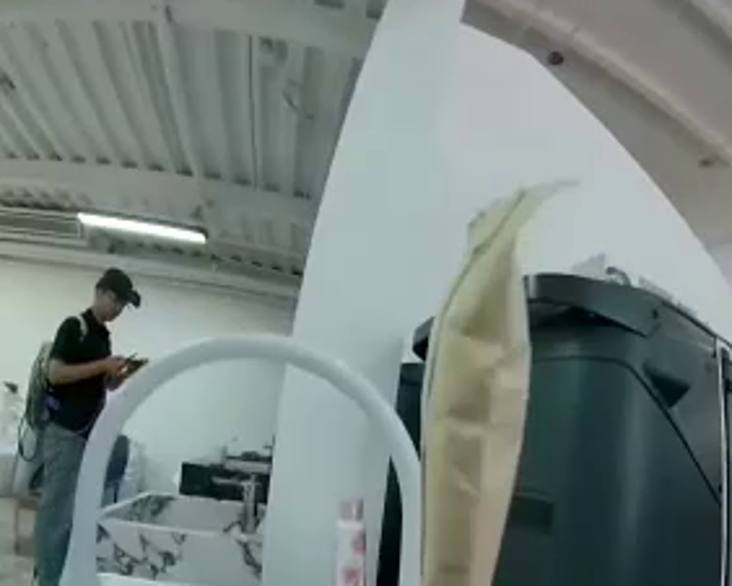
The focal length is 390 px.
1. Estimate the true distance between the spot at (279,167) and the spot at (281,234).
They're about 100.5 centimeters apart.
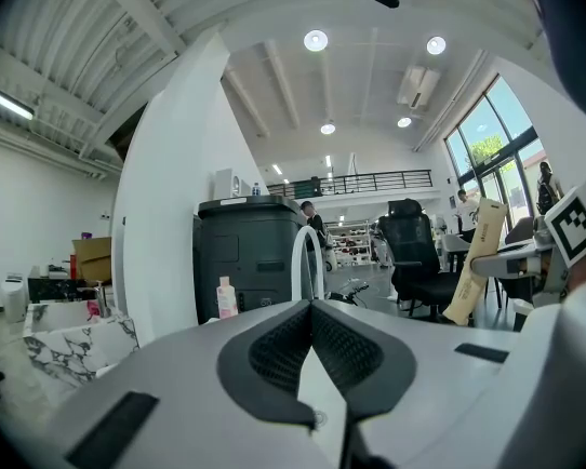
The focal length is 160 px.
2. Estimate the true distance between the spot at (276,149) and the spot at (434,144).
They're about 622.6 centimeters apart.
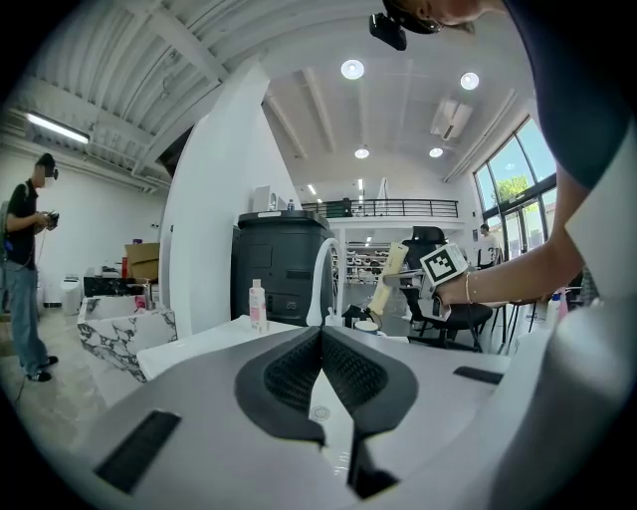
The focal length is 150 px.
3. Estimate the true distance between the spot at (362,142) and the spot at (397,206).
They're about 284.5 centimeters apart.
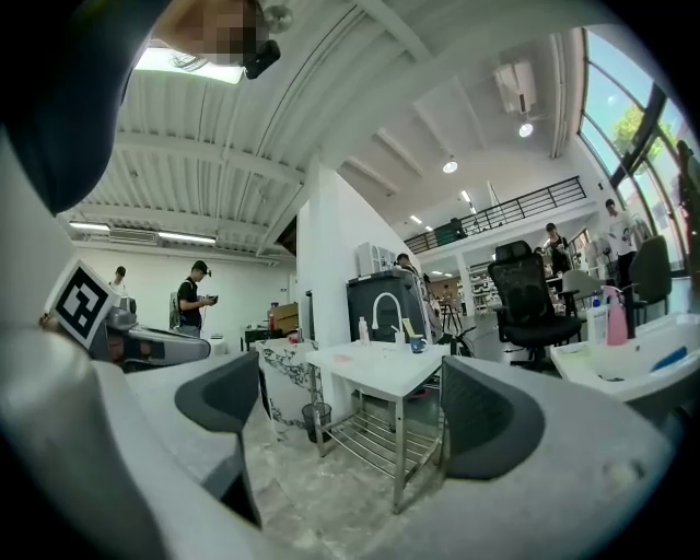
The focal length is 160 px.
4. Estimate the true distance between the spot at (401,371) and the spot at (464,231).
They're about 623.5 centimeters apart.
